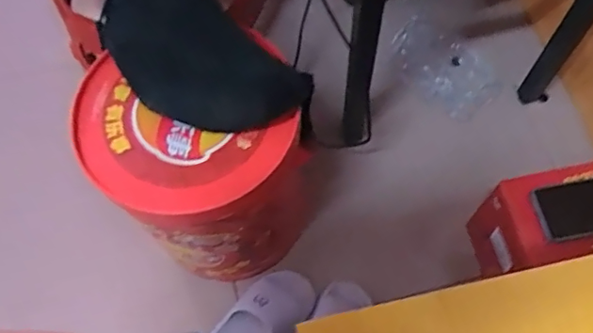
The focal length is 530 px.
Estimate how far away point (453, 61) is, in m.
1.034
